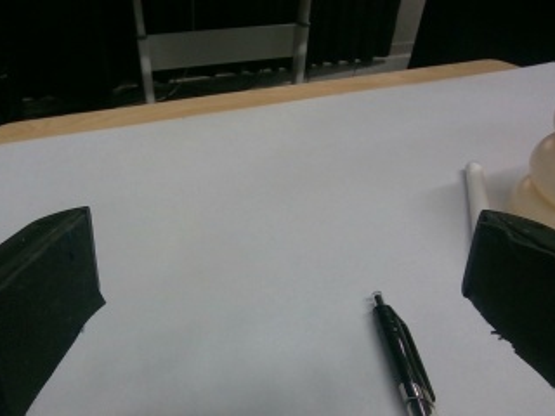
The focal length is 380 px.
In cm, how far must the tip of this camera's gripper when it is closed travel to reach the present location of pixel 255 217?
16.2

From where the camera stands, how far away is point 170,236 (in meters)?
0.252

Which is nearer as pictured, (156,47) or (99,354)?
(99,354)

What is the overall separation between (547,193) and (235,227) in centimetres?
20.0

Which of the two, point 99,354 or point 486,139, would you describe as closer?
point 99,354

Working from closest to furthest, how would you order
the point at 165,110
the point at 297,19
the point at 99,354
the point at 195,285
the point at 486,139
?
the point at 99,354
the point at 195,285
the point at 486,139
the point at 165,110
the point at 297,19

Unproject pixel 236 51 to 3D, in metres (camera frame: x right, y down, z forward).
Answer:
(-0.196, -0.746, 1.777)

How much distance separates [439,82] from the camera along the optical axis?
1.758 ft

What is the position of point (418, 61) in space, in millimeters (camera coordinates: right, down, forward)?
(450, -471, 1248)

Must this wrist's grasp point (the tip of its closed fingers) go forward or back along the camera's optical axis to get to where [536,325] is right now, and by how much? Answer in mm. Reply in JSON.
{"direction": "back", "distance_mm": 43}

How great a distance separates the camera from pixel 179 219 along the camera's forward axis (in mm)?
267

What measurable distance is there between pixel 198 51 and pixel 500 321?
1.830 m

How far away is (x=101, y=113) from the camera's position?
17.15 inches

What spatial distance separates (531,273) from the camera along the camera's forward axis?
71mm

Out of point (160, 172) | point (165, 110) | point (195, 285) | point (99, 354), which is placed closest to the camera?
point (99, 354)

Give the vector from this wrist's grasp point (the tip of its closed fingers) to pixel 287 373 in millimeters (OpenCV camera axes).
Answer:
(5, 73, 69)

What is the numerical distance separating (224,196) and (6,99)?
163.1cm

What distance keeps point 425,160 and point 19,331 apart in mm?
354

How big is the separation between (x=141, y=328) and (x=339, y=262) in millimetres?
126

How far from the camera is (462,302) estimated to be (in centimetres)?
22.7

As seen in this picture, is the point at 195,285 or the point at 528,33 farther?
the point at 528,33

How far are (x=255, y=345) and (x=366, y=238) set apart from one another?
0.374 ft

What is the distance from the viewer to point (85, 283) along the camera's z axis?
3.09 inches

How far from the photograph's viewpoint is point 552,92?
52.3 cm

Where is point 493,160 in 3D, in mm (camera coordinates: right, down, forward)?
(199, -44, 366)

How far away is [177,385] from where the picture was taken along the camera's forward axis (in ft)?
0.568

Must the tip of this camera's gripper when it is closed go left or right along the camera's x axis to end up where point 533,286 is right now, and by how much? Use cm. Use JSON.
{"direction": "right", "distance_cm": 4.6}
